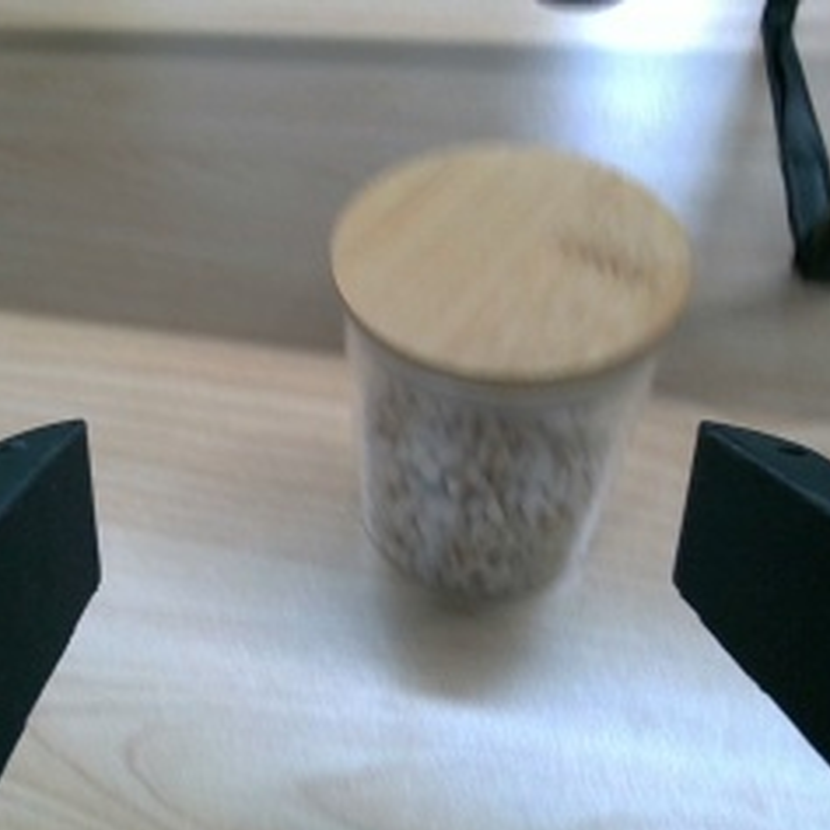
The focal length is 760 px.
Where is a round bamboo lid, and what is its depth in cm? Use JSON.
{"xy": [509, 253], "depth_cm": 14.5}
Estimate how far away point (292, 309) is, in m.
0.27
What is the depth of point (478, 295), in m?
0.14
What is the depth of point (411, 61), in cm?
37.7
